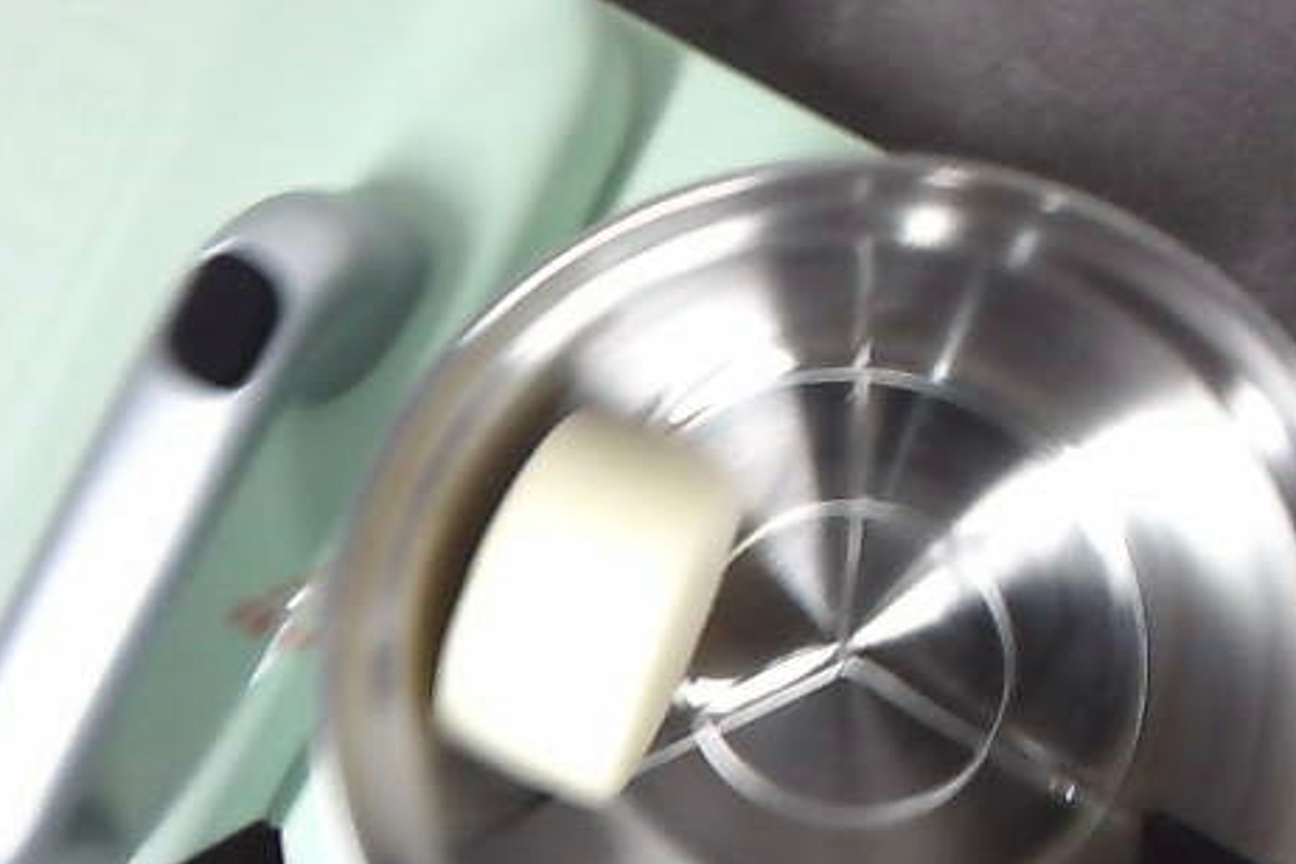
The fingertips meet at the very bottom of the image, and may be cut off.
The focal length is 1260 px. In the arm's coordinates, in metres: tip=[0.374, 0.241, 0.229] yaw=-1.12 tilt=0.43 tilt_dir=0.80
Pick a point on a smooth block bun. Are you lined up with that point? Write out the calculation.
Smooth block bun: at (582, 607)
Going straight down, the gripper lands at: (796, 743)
Gap right in the image ≈ -0.029 m
Gap up in the image ≈ 0.024 m
Image right, in the arm's axes = (cos(yaw), sin(yaw)) = (cos(-1.12), sin(-1.12)) = (0.436, -0.900)
Image up, in the arm's axes = (-sin(yaw), cos(yaw)) = (0.900, 0.436)
Move = gap right · image right + gap up · image up = -0.029 · (0.436, -0.900) + 0.024 · (0.900, 0.436) = (0.009, 0.037) m
New position = tip + move = (0.374, 0.241) + (0.009, 0.037) = (0.383, 0.278) m
Distance to move = √(0.009² + 0.037²) = 0.038 m
Lined up (within 0.02 m)? 0.038 ≥ 0.02, so no
